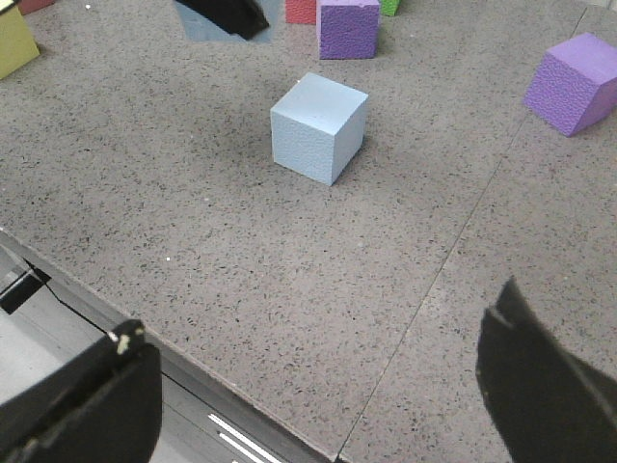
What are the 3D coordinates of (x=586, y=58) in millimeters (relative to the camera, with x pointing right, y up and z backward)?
(252, 145, -429)

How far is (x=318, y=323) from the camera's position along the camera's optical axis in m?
0.332

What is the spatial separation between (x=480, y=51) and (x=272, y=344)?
1.358 feet

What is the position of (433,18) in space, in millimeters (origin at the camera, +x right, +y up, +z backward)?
(155, 245, -582)

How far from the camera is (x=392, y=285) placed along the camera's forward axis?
0.352 m

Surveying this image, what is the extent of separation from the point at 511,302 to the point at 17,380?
1283mm

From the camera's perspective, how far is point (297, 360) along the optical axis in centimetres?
31.5

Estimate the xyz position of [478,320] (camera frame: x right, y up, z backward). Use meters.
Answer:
(0.122, -0.070, -0.335)

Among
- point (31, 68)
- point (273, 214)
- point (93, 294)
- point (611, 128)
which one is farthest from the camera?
point (31, 68)

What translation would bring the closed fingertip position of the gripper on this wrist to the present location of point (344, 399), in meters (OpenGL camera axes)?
(0.022, -0.081, -0.183)

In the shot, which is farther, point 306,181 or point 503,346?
point 306,181

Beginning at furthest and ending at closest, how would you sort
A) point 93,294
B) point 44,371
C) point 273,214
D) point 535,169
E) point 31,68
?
point 44,371
point 31,68
point 535,169
point 273,214
point 93,294

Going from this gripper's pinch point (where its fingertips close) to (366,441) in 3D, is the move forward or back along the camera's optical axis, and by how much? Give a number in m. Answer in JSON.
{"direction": "forward", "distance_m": 0.169}

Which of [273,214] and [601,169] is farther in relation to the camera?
[601,169]

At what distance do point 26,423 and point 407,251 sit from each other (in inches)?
12.67

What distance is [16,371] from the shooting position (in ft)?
3.759

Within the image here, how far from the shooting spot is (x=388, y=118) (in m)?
0.467

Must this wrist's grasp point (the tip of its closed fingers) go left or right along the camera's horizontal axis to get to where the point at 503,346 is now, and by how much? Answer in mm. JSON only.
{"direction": "right", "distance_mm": 39}

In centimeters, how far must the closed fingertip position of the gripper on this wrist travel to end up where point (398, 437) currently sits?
20.4

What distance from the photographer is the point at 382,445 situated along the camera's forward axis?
284mm

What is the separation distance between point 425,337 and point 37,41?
1.698ft

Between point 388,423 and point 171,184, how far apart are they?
25.6 cm

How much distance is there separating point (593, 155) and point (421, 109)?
161 mm

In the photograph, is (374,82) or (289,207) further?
(374,82)

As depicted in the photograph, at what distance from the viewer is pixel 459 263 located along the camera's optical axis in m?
0.364

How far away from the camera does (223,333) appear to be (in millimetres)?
326

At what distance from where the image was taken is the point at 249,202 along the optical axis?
1.306 feet
